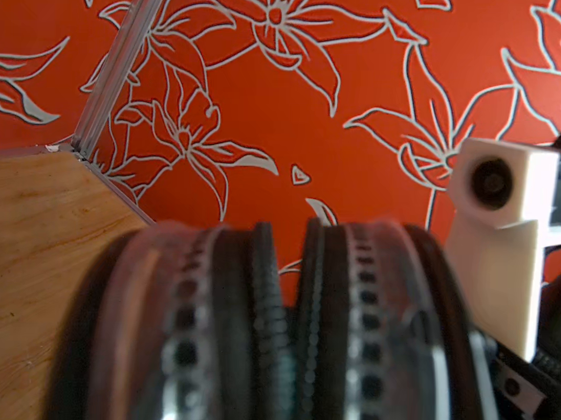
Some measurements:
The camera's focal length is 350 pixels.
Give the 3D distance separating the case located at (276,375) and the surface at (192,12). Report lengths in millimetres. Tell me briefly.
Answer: Estimated: 760 mm.
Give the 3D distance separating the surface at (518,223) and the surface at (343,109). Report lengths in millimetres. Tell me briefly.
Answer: Estimated: 541 mm.
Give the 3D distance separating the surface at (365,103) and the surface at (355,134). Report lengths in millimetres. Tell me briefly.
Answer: Estimated: 55 mm.
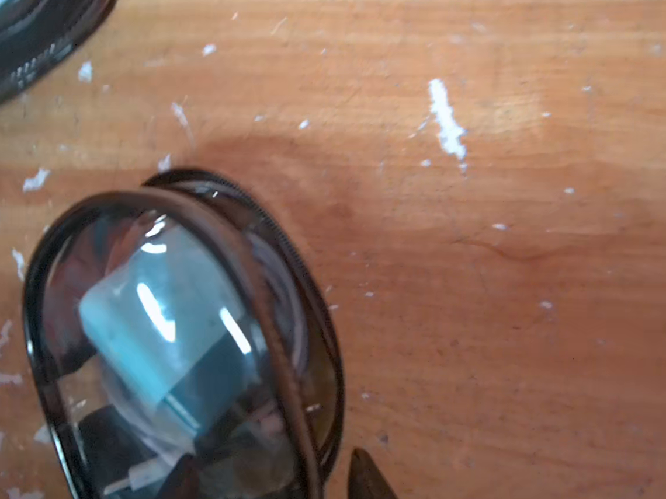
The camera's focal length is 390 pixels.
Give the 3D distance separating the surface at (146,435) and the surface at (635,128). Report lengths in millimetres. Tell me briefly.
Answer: Estimated: 181 mm.
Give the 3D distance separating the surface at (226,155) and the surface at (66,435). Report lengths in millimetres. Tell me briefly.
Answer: Estimated: 101 mm.
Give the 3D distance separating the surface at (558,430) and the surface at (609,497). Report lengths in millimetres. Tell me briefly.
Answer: Estimated: 21 mm.
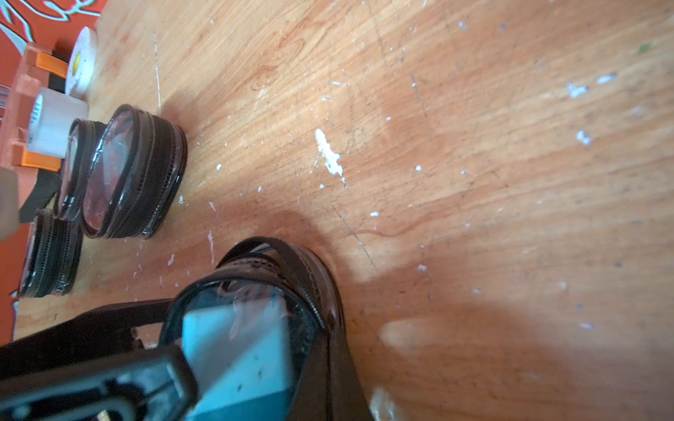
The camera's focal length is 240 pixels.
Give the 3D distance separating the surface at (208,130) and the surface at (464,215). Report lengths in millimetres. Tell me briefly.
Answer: Estimated: 182 mm.
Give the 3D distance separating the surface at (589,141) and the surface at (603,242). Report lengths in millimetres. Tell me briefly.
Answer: Estimated: 28 mm.
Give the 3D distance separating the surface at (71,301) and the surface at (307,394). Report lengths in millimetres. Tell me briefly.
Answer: Estimated: 408 mm.
